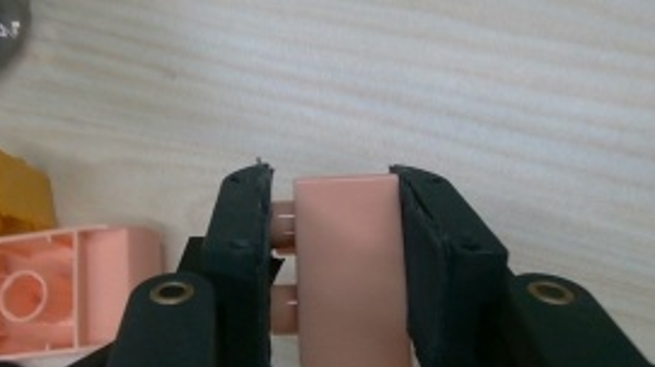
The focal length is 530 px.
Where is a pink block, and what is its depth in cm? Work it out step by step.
Location: (32, 288)
Opposite edges: (37, 232), (52, 354)
Size in pixels = sqrt((52 - 37)^2 + (354 - 232)^2) = 123 px
Real size: about 3.1 cm
Distance from the camera = focal length * real size / size in pixels = 530 * 3.1 / 123 = 13.4 cm
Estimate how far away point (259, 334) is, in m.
0.078
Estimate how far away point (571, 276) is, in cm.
14.4
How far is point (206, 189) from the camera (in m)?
0.162
